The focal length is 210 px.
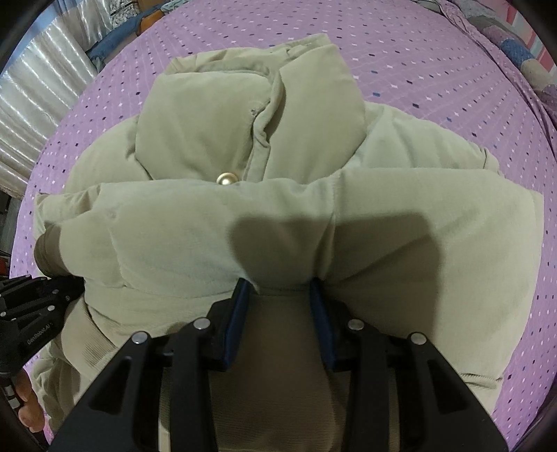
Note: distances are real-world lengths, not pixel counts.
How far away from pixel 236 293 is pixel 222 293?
0.01m

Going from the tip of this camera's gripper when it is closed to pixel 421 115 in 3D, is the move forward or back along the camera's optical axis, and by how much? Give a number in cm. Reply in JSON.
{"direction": "forward", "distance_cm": 4.3}

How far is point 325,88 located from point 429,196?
10.0 centimetres

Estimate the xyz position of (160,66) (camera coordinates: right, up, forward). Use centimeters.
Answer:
(-20.2, 27.8, 24.6)

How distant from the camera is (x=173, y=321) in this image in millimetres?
108

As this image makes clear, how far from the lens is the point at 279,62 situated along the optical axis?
0.14 meters

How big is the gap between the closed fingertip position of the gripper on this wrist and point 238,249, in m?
0.04

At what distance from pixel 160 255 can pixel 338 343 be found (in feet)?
0.34

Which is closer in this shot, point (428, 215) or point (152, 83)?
point (428, 215)

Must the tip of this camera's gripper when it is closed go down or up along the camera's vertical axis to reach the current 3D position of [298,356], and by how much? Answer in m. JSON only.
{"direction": "down", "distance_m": 0.028}

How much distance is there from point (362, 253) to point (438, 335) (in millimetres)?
73

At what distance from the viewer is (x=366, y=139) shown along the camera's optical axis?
0.14 m

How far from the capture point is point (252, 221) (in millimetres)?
104

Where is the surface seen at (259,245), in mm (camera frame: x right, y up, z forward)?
(-9, -8, 105)

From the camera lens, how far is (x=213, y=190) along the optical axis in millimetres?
106

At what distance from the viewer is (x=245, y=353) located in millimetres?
95

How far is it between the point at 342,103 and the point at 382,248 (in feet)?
0.34

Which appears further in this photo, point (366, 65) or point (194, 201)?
point (366, 65)

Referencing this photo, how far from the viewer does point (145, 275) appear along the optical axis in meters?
0.12

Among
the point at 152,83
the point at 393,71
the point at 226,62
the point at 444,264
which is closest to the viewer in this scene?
the point at 444,264

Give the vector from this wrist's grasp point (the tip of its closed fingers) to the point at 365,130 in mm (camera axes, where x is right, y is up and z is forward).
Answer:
(64, 110, 10)

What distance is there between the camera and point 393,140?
0.419ft

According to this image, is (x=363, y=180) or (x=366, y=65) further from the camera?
(x=366, y=65)

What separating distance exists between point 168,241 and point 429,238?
0.473 ft

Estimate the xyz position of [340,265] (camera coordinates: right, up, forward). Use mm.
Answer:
(31, -18, 104)

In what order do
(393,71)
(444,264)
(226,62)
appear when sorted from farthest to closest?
(393,71), (226,62), (444,264)

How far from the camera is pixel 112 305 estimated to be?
0.405ft
